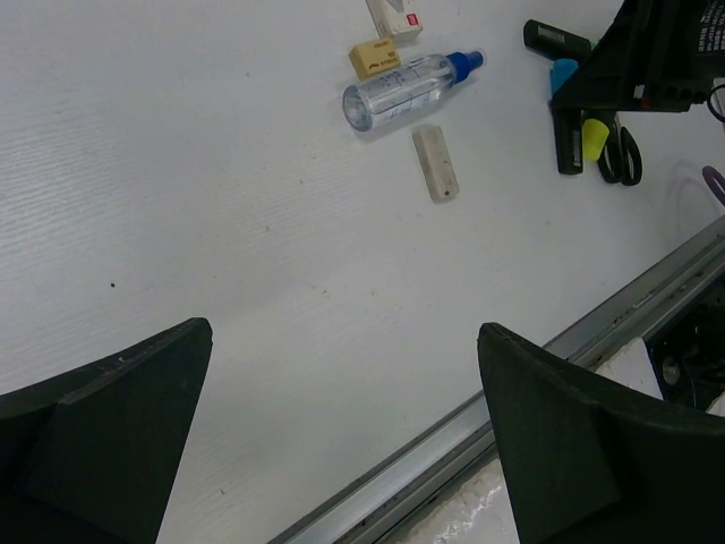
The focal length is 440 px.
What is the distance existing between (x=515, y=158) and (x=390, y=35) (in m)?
0.149

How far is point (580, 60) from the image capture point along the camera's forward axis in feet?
1.375

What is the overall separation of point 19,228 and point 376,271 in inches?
8.04

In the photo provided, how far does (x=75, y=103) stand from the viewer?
0.234m

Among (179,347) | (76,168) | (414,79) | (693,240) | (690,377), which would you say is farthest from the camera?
(693,240)

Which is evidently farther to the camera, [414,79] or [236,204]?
[414,79]

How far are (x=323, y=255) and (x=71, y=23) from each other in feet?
0.618

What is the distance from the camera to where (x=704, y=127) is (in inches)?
21.33

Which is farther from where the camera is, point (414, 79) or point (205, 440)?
point (414, 79)

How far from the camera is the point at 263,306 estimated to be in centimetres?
27.0

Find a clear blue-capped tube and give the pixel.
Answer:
[402, 92]

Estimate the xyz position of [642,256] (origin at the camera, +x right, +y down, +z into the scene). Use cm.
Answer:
(29.8, -2.3, 45.8)

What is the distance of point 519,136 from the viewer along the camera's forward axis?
1.272 ft

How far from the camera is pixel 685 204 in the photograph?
0.506 metres

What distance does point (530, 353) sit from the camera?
0.366 feet

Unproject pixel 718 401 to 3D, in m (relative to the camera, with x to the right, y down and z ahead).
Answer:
(0.397, 0.135, 0.482)

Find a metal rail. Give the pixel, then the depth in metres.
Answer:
(587, 336), 0.410 metres

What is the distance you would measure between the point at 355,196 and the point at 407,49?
13.1cm

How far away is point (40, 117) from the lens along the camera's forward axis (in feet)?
0.741
